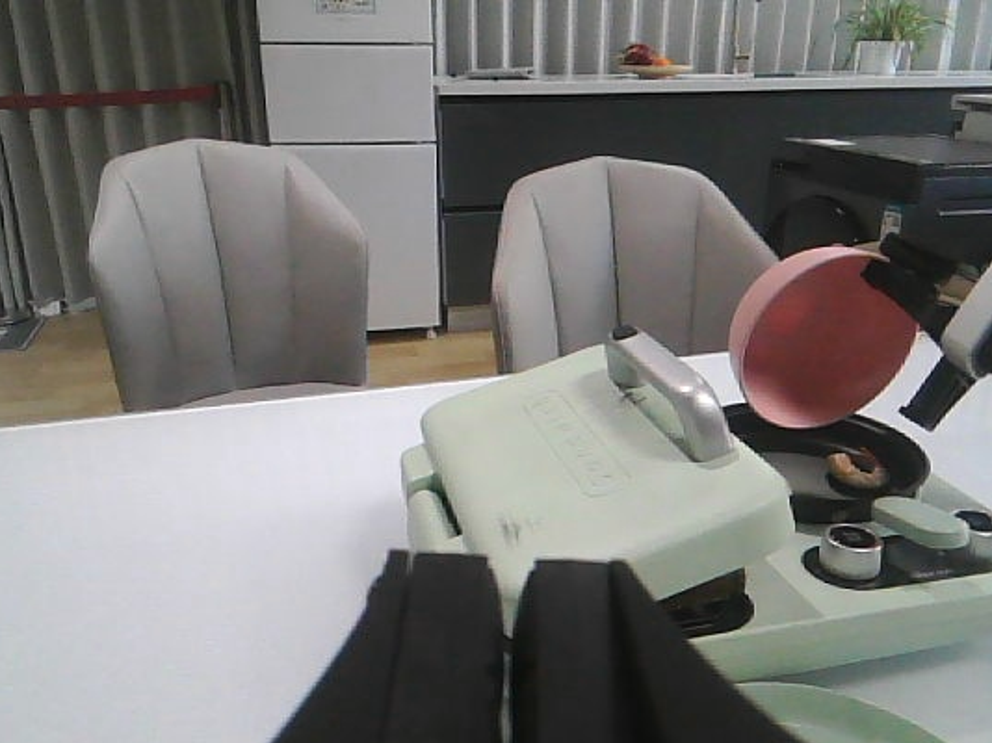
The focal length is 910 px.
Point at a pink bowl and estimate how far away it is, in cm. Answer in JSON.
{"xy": [818, 338], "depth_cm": 65.8}
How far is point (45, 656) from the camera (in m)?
0.552
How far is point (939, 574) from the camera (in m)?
0.526
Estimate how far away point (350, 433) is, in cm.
86.0
